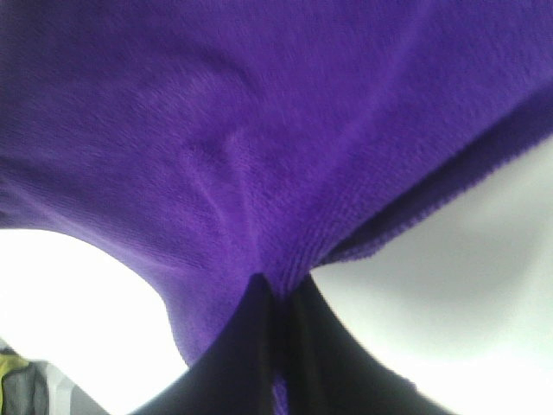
farther from viewpoint point 241,353 vs point 505,274 - Point 505,274.
spatial distance point 241,353 to point 505,274 - 11.2 cm.
point 314,291 depth estimate - 10.3 cm.
farther one between point 320,316 and point 334,387 - Point 320,316.
more remote of point 136,360 and point 358,354 - Point 136,360.
